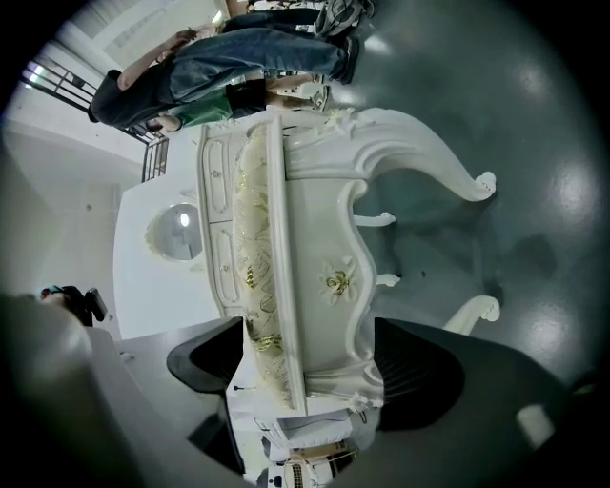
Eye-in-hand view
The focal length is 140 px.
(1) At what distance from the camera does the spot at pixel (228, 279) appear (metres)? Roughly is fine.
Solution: 0.57 metres
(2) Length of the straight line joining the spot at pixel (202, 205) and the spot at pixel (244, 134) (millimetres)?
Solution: 345 millimetres
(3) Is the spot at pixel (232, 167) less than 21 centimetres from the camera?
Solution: no
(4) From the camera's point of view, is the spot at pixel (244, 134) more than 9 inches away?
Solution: yes
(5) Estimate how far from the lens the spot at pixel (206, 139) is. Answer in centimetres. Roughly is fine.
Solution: 47 centimetres
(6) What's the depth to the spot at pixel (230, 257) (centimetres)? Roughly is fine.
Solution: 57 centimetres
